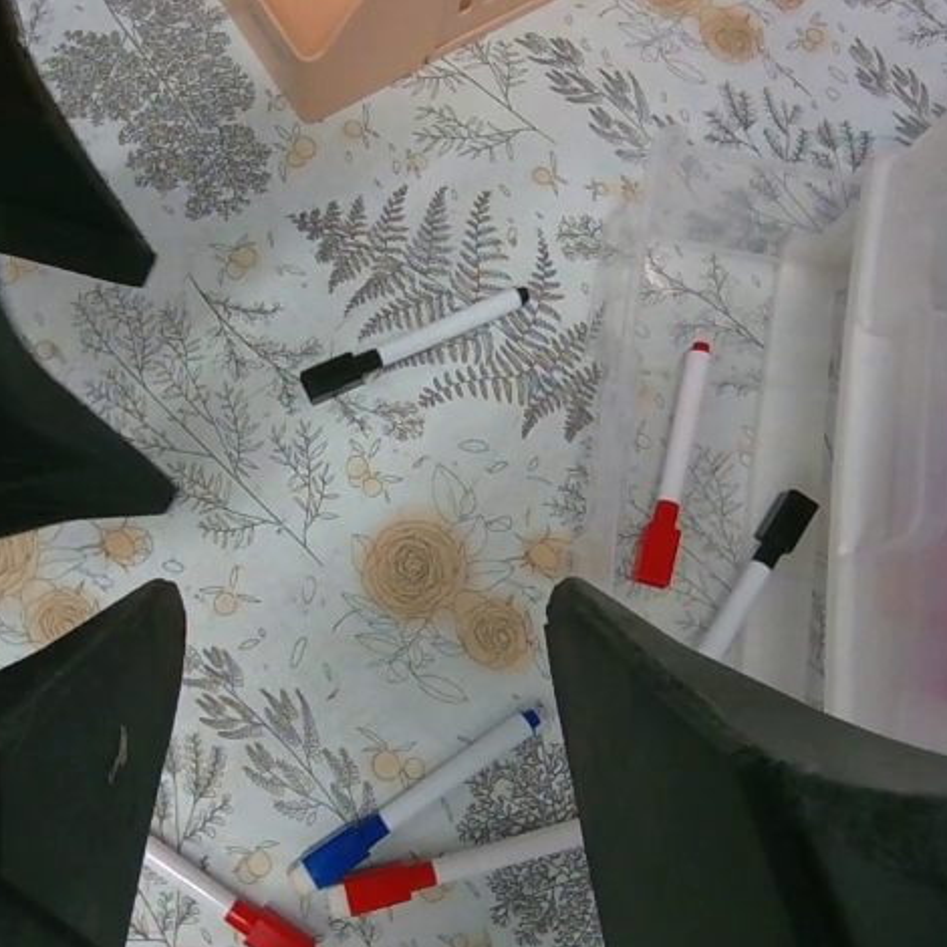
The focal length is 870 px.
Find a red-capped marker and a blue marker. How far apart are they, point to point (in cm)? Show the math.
Red-capped marker: at (659, 540), depth: about 34.3 cm
Blue marker: at (339, 853), depth: about 32.2 cm
Offset in the image plane: about 17.0 cm
Depth offset = 34.3 - 32.2 = 2.1 cm
Total distance = sqrt(offset in the image plane^2 + depth offset^2) = sqrt(17.0^2 + 2.1^2) = 17.1 cm
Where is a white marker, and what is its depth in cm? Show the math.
Location: (333, 375)
Edges: (305, 389), (527, 290)
Size in pixels = sqrt((527 - 305)^2 + (389 - 290)^2) = 243 px
Actual size: about 10.5 cm
Distance from the camera = focal length * actual size / size in pixels = 870 * 10.5 / 243 = 37.6 cm
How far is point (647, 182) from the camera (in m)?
0.397
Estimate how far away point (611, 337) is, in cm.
38.0
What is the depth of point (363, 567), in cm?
35.4
